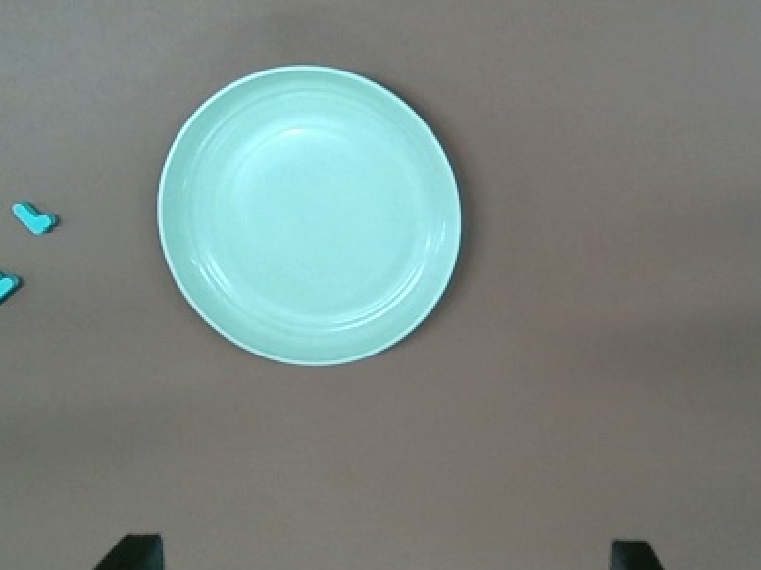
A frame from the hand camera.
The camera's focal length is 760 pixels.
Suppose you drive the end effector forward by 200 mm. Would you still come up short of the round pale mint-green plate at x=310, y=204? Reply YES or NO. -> YES.
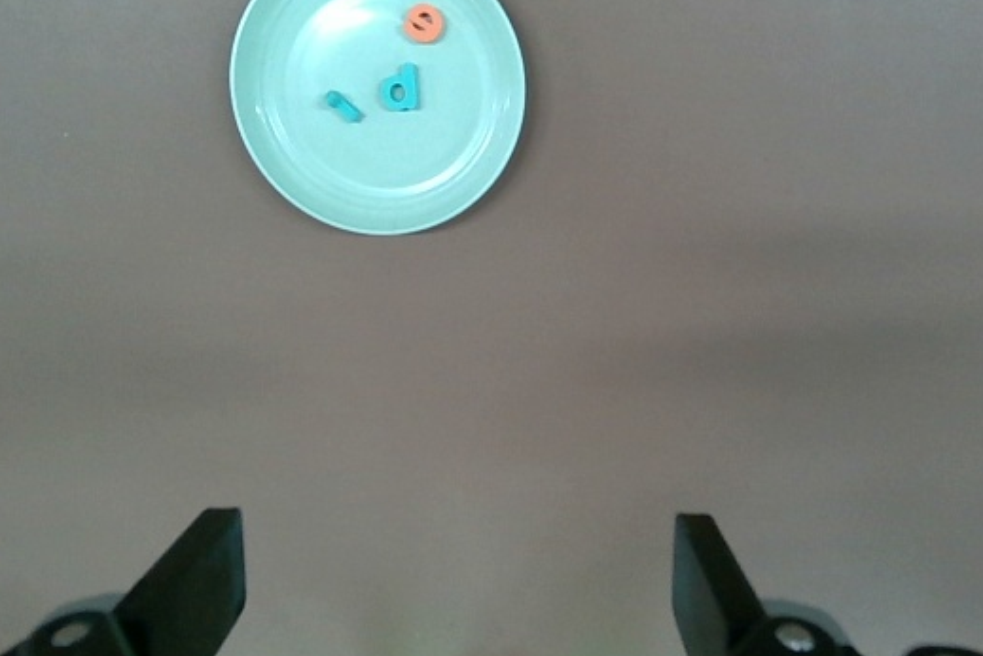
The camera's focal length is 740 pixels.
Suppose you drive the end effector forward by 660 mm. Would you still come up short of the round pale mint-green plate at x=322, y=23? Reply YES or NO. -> NO.
